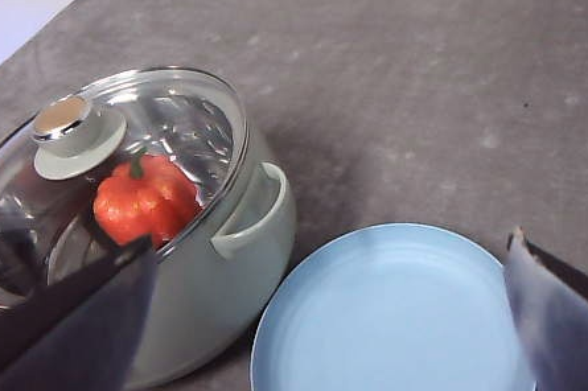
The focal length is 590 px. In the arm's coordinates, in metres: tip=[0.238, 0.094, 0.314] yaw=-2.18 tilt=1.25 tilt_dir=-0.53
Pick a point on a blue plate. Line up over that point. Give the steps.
Blue plate: at (391, 342)
Where the gripper would land: below the image
Gap right in the image ≈ -0.018 m
Gap up in the image ≈ 0.148 m
Image right, in the arm's axes = (cos(yaw), sin(yaw)) = (cos(-2.18), sin(-2.18)) = (-0.572, -0.820)
Image up, in the arm's axes = (-sin(yaw), cos(yaw)) = (0.820, -0.572)
Move = gap right · image right + gap up · image up = -0.018 · (-0.572, -0.820) + 0.148 · (0.820, -0.572) = (0.132, -0.070) m
Target = tip + move = (0.238, 0.094) + (0.132, -0.070) = (0.370, 0.024) m
Length of the move = √(0.132² + (-0.070)²) = 0.149 m
Lined up already (within 0.02 m)? 0.149 ≥ 0.02, so no
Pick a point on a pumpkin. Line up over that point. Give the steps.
Pumpkin: at (146, 198)
Where the gripper would land: below the image
Gap right in the image ≈ -0.193 m
Gap up in the image ≈ 0.241 m
Image right, in the arm's axes = (cos(yaw), sin(yaw)) = (cos(-2.18), sin(-2.18)) = (-0.572, -0.820)
Image up, in the arm's axes = (-sin(yaw), cos(yaw)) = (0.820, -0.572)
Move = gap right · image right + gap up · image up = -0.193 · (-0.572, -0.820) + 0.241 · (0.820, -0.572) = (0.308, 0.020) m
Target = tip + move = (0.238, 0.094) + (0.308, 0.020) = (0.546, 0.114) m
Length of the move = √(0.308² + 0.020²) = 0.309 m
Lined up already (within 0.02 m)? 0.309 ≥ 0.02, so no
